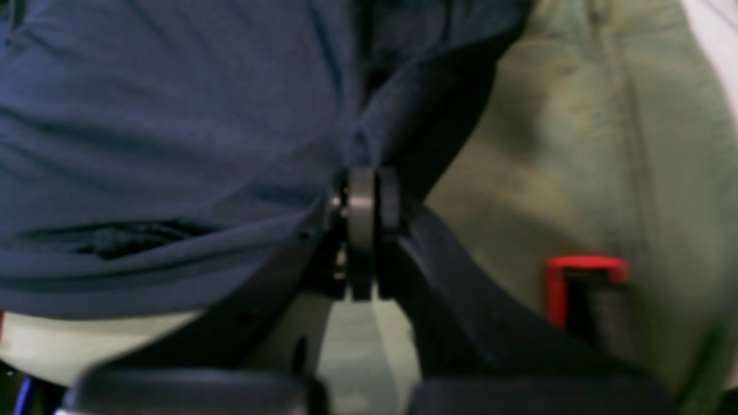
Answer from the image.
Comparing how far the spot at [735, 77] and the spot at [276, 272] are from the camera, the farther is the spot at [735, 77].
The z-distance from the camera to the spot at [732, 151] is 14.7cm.
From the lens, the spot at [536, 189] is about 16.2cm away.
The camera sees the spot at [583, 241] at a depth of 15.3cm.
